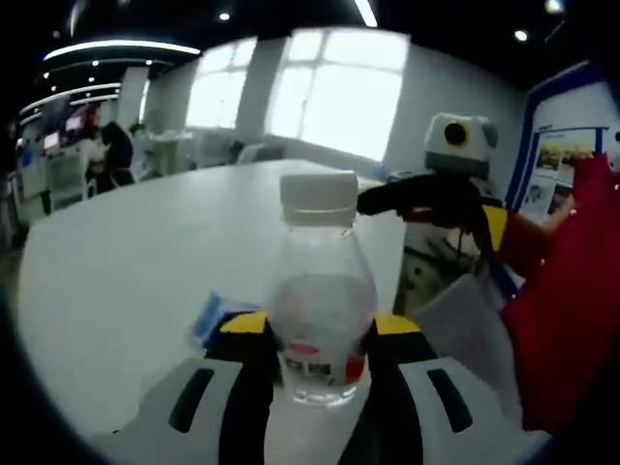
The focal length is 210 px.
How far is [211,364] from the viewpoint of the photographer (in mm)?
55

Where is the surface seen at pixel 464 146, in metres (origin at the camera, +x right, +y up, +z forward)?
(0.148, 0.082, 0.158)

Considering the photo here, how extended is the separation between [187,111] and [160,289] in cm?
466.0

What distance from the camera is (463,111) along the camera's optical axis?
160.0cm

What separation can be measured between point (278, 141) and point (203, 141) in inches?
41.44

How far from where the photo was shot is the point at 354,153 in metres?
2.369

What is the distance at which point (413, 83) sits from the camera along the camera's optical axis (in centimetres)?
174.5

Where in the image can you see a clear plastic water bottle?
(321,316)

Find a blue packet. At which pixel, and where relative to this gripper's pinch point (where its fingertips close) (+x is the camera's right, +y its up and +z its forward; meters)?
(210, 317), offset (-0.173, -0.095, 0.155)

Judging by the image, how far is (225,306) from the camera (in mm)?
309

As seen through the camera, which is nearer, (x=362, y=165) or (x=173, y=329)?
(x=173, y=329)

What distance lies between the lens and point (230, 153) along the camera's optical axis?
236.4cm

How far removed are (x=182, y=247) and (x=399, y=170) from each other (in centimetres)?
227.2

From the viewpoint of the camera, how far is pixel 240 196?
32.85 inches

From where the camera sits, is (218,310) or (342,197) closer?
(342,197)

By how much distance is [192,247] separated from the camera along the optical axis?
45.5 cm

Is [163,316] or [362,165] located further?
[362,165]

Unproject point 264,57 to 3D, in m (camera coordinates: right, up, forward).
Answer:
(-0.826, 2.641, 2.299)

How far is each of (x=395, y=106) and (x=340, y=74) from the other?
819mm

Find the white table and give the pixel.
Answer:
(116,271)
